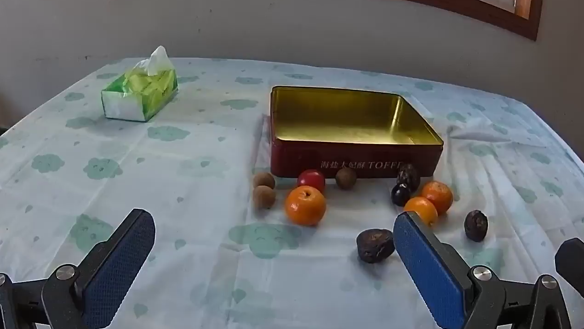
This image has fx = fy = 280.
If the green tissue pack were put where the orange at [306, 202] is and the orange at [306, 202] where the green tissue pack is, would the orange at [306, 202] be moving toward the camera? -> no
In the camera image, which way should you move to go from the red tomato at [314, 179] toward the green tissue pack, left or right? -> left
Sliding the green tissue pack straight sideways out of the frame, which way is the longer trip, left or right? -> right
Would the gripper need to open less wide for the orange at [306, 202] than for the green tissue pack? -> yes
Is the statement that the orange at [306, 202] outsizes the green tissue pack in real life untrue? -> yes
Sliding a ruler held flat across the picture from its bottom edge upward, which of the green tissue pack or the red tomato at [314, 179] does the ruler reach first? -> the red tomato
